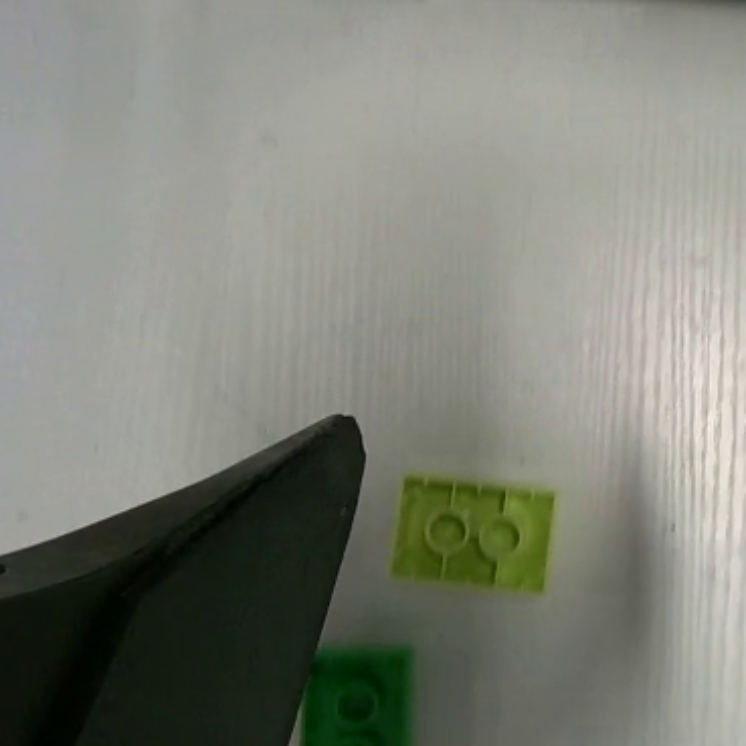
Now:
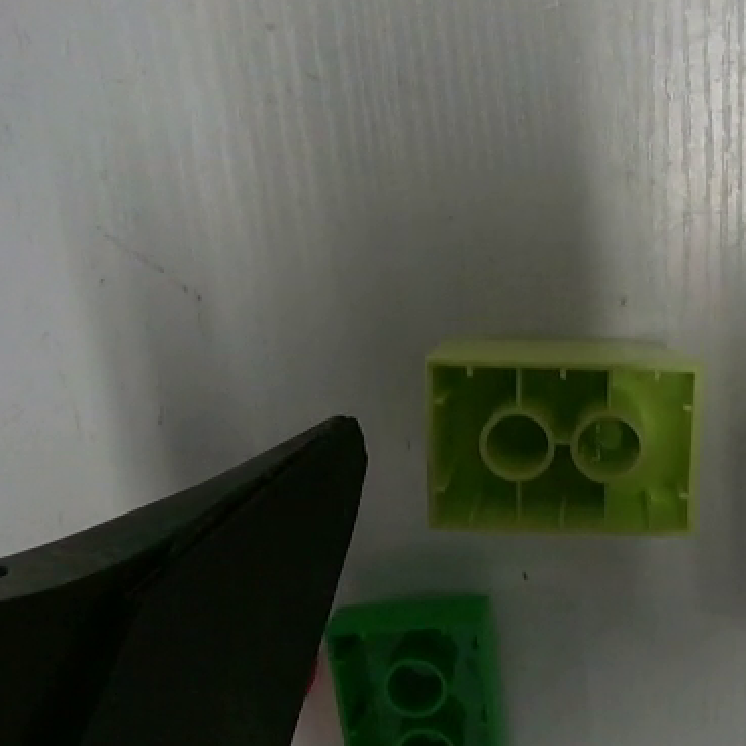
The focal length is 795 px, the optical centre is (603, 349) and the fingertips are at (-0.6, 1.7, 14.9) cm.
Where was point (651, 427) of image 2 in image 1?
[528, 530]
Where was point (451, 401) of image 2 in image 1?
[412, 500]
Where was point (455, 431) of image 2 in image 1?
[411, 520]
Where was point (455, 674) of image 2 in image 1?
[385, 700]
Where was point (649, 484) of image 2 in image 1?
[523, 563]
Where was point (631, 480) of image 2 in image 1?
[512, 560]
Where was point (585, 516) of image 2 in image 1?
[482, 580]
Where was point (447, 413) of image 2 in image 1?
[408, 508]
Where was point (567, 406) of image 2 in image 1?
[479, 513]
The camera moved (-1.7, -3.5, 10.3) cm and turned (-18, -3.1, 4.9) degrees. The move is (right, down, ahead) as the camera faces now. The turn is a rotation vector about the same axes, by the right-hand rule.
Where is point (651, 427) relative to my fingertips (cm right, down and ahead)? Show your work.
In image 1: (528, 530)
Lens distortion: small
Without the rotation = (528, 530) rotated by (18, 3.1, -4.9) degrees = (577, 281)
Disparity in y = 281 − 427 = -146 px
Pixels from centre = 281 − 349 = -68 px
Depth = (focal length × move down − pixels from centre × move ahead) ÷ disparity = (795 × (-3.5) − (-68) × 10.3) ÷ (-146) = (-2782.5 − (-700.4)) ÷ (-146) = -2082.1 ÷ (-146) = 14.3 cm
Right of the camera = (x − centre x) × depth ÷ focal length = (651 − 603) × 14.3 ÷ 795 = 0.9 cm
Down from the camera = (y − centre y) × depth ÷ focal length = (427 − 349) × 14.3 ÷ 795 = 1.4 cm
Offset = (right, down, depth) − fingertips = (0.9, 1.4, 14.3) − (-0.6, 1.7, 14.9) = (1.5, -0.3, -0.6) cm
Would the fingertips close on that exact spot? yes
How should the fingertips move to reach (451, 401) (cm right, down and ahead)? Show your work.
In image 1: (412, 500)
Lens distortion: small
Without the rotation = (412, 500) rotated by (18, 3.1, -4.9) degrees = (462, 262)
Disparity in y = 262 − 401 = -139 px
Pixels from centre = 262 − 349 = -87 px
Depth = (focal length × move down − pixels from centre × move ahead) ÷ disparity = (795 × (-3.5) − (-87) × 10.3) ÷ (-139) = (-2782.5 − (-896.1)) ÷ (-139) = -1886.4 ÷ (-139) = 13.6 cm
Right of the camera = (x − centre x) × depth ÷ focal length = (451 − 603) × 13.6 ÷ 795 = -2.6 cm
Down from the camera = (y − centre y) × depth ÷ focal length = (401 − 349) × 13.6 ÷ 795 = 0.9 cm
Offset = (right, down, depth) − fingertips = (-2.6, 0.9, 13.6) − (-0.6, 1.7, 14.9) = (-2.0, -0.8, -1.3) cm
Would the fingertips close on that exact spot? maybe
